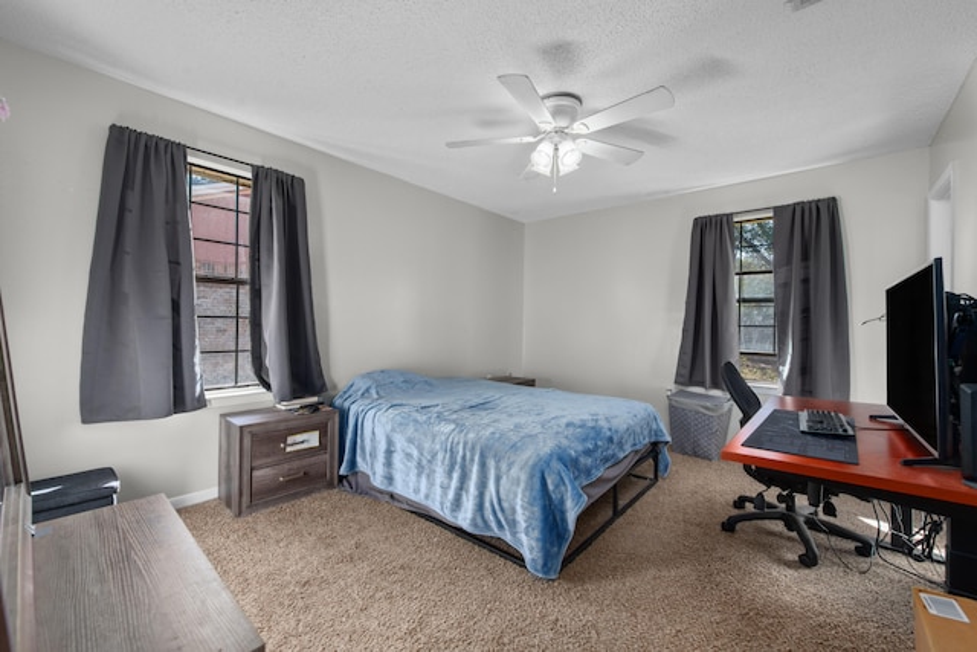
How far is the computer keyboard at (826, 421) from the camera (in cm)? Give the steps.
Edge pixels: (798, 423), (853, 427)
True size ≈ 23.5 cm
Size in pixels = sqrt((853 - 798)^2 + (427 - 423)^2) = 55 px
Focal length ≈ 410 px
Depth = focal length * true size / size in pixels = 410 * 23.5 / 55 = 175.2 cm
